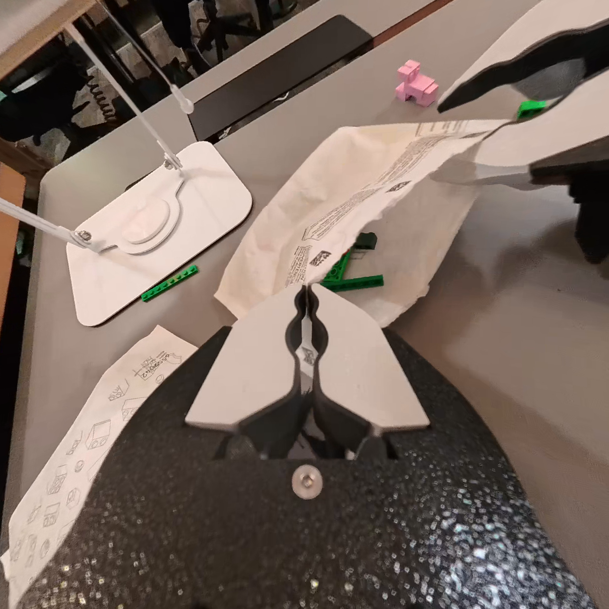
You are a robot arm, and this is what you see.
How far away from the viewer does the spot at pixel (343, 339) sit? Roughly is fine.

Roughly 4 in.

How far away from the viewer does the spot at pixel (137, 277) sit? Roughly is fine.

Roughly 11 in.

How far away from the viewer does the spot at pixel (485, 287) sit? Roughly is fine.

Roughly 7 in.

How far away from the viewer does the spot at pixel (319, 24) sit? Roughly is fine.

Roughly 14 in.

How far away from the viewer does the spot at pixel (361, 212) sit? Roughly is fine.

Roughly 6 in.

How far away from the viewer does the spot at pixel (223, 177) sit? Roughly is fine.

Roughly 12 in.

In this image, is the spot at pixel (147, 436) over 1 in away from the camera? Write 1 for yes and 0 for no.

1

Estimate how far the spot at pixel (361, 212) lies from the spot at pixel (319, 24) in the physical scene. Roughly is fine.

Roughly 16 in.

